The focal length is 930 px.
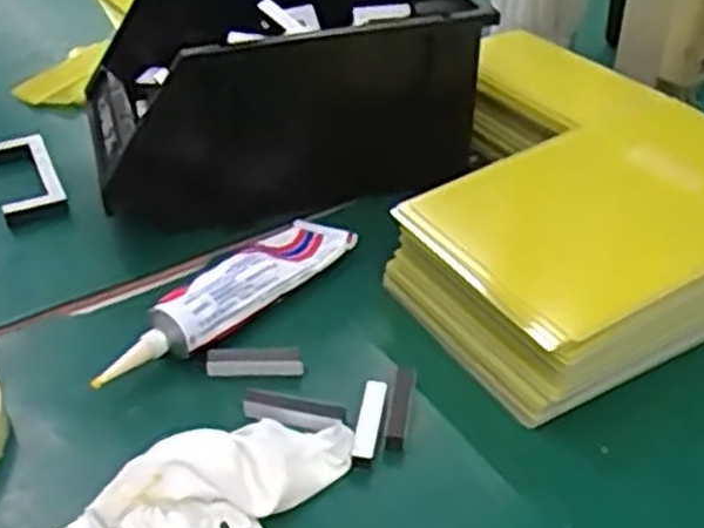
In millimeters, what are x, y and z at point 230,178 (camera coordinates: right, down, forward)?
(-80, -55, 609)

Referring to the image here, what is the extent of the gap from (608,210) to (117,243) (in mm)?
306

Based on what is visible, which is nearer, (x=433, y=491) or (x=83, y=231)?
(x=433, y=491)

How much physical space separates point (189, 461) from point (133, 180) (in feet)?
0.786

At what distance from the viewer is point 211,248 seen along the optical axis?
590mm

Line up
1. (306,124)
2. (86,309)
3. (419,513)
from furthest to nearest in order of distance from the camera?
(306,124)
(86,309)
(419,513)

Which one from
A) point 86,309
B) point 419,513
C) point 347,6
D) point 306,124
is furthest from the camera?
point 347,6

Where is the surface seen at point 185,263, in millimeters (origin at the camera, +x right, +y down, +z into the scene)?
(-103, 0, 572)

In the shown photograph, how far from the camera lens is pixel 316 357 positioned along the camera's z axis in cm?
50.8

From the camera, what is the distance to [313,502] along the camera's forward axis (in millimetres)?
432

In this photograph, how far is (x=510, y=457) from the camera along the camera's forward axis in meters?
0.463

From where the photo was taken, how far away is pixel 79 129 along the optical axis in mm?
720

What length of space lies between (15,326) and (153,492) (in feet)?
0.586

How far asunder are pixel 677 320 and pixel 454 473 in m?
0.142

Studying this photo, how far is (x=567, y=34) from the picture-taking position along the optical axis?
74.0cm

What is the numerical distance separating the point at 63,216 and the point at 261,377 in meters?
0.206

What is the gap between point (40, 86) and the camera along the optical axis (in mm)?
755

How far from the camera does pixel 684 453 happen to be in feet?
1.493

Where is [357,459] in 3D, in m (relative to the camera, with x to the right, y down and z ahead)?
(0.003, 0.094, 0.442)

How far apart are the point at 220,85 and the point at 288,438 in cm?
22.3

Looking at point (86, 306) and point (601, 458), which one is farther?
point (86, 306)

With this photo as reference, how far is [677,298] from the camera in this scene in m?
0.467

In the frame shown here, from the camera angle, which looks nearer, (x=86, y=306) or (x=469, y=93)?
(x=86, y=306)
